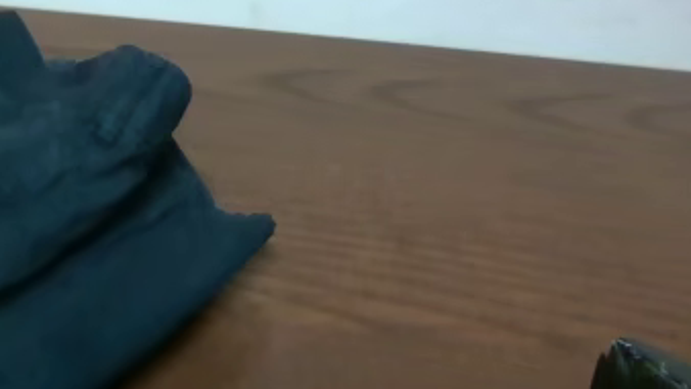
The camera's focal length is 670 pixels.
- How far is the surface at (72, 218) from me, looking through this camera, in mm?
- 265mm
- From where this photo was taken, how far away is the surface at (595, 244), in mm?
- 411mm
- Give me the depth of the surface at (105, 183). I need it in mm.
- 279mm
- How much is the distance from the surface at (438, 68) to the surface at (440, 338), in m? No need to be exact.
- 0.31m
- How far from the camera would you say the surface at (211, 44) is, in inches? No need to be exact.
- 22in
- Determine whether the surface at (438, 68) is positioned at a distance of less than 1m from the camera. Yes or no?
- yes
